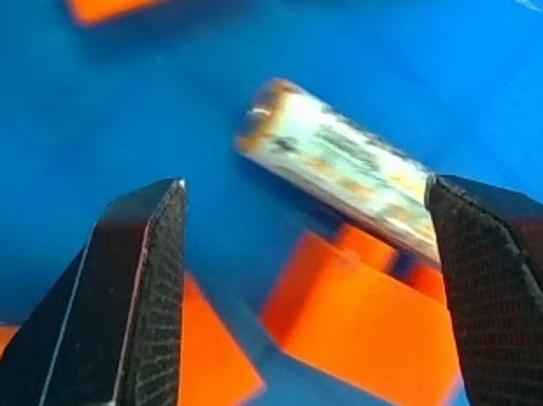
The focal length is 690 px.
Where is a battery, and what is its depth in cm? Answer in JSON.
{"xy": [340, 172], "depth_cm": 11.3}
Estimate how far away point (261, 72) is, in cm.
11.7
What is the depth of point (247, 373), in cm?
11.5
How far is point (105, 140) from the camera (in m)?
0.111
